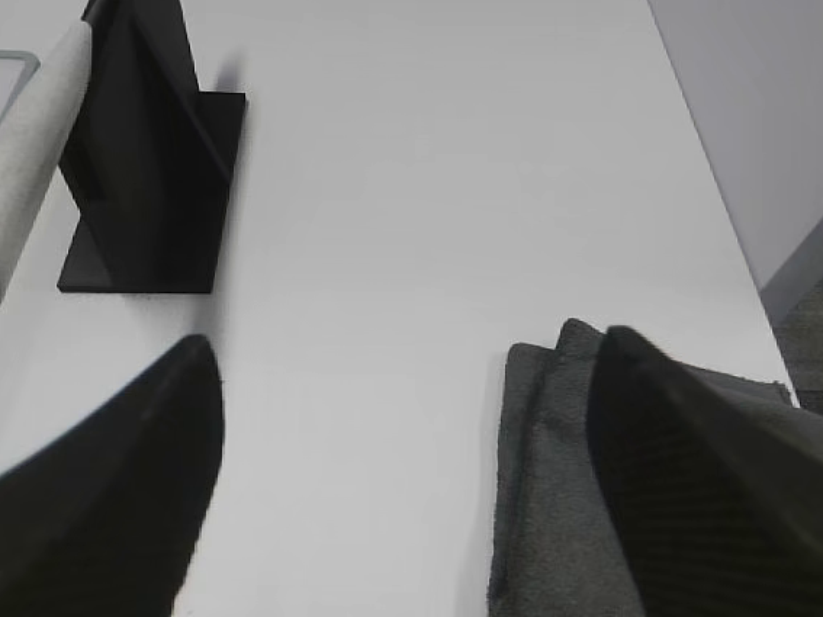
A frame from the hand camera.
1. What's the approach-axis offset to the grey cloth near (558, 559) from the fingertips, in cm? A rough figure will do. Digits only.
12
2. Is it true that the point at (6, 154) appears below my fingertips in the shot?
no
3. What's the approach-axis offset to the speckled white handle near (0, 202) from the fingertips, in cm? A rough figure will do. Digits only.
12
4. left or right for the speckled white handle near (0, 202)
left
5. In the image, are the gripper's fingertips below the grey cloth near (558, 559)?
no
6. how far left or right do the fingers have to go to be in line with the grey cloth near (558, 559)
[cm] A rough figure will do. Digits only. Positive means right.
+6
